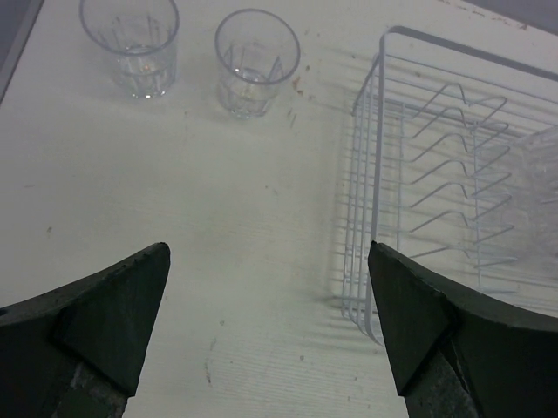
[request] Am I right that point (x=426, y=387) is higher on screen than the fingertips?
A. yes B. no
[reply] B
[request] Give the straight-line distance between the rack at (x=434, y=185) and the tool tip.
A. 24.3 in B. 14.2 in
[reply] B
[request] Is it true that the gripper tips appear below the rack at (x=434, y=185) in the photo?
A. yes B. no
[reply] A
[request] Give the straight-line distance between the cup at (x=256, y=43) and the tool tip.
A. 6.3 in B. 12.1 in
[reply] B
